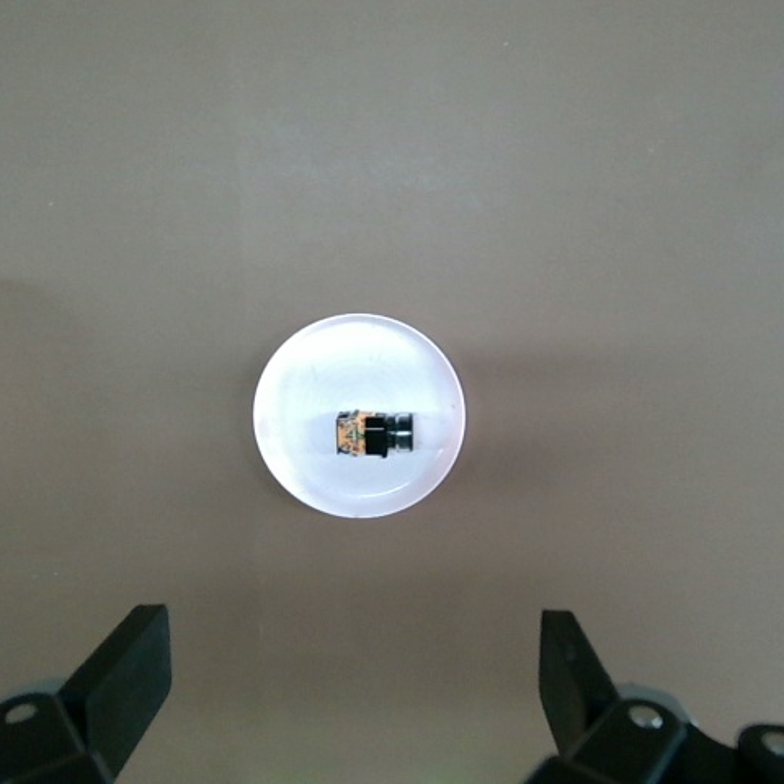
How much further along its pointing direction must the tool tip go to reach the level of the plate at pixel [356, 360], in centimeters? Roughly is fine. Answer in JSON.
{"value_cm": 41}
Q: in the gripper's frame, how should the end effector translate to align with the plate at pixel [356, 360], in centimeters? Roughly is fine. Answer in JSON. Count right and up as positive.
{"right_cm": -3, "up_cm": 4}
